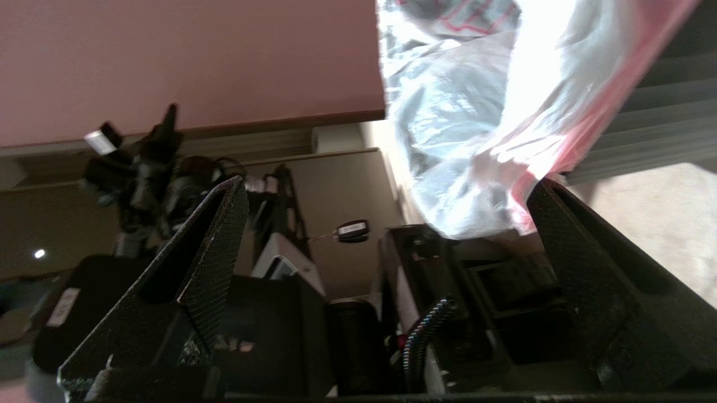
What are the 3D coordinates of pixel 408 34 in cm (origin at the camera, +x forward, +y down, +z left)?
(29.5, -13.7, -3.9)

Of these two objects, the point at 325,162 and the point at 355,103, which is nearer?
the point at 355,103

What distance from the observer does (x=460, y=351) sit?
0.388 meters

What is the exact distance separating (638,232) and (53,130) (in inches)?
36.10

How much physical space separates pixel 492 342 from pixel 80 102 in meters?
0.775

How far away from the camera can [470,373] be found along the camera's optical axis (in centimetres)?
36.9

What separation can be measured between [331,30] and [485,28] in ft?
1.658

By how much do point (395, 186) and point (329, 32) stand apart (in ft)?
2.633

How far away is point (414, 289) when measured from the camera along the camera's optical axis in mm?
448

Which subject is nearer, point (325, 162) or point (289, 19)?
point (289, 19)

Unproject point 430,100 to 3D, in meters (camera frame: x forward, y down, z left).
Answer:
(0.264, -0.074, -0.051)

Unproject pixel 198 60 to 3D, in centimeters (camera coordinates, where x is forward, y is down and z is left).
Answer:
(67.9, -26.6, 30.3)

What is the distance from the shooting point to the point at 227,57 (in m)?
0.691

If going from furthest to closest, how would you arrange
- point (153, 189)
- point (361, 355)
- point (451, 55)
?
point (153, 189)
point (361, 355)
point (451, 55)

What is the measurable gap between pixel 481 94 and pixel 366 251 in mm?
1135

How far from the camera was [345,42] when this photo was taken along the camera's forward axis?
732mm

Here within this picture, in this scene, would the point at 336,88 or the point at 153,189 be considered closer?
the point at 153,189

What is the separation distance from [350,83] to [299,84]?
0.111m

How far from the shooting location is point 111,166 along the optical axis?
1.868 ft

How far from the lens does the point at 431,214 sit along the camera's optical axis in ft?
0.769

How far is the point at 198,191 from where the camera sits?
609mm

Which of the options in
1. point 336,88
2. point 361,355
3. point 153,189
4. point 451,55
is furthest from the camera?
point 336,88

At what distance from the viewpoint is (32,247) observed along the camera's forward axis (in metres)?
1.264
